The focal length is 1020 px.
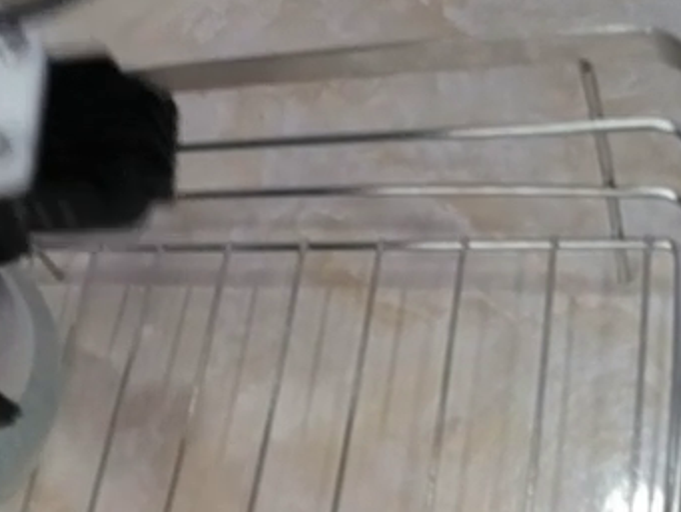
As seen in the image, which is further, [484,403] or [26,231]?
[484,403]

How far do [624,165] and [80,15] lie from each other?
288 mm

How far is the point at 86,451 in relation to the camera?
386 millimetres

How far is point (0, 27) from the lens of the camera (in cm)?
19.5

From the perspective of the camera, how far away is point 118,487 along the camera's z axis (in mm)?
374

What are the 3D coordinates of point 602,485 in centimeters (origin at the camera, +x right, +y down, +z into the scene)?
(8.2, 7.1, 31.5)

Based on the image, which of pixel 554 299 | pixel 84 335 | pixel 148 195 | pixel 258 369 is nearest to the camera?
pixel 148 195

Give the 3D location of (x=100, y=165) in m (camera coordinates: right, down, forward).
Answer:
(-0.046, -0.018, 0.192)

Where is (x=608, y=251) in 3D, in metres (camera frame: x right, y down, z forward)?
(0.092, -0.002, 0.349)

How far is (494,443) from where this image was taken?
13.12 inches

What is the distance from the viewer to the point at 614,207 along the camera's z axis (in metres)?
0.35

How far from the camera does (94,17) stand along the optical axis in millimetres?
498

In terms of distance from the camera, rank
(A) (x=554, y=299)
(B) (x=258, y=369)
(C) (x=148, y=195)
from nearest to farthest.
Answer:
(C) (x=148, y=195)
(A) (x=554, y=299)
(B) (x=258, y=369)

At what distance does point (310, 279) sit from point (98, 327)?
0.09 m

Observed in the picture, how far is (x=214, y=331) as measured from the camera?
1.281 feet

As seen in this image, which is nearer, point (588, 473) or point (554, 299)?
point (588, 473)

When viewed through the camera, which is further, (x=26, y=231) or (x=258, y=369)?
(x=258, y=369)

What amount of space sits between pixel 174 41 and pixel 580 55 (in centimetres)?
25.9

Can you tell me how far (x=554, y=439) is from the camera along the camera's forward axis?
12.86 inches

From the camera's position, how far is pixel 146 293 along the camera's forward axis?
0.41 meters

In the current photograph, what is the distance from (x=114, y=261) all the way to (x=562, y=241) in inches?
7.32

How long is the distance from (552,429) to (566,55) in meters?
0.13

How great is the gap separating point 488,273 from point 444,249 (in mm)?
19
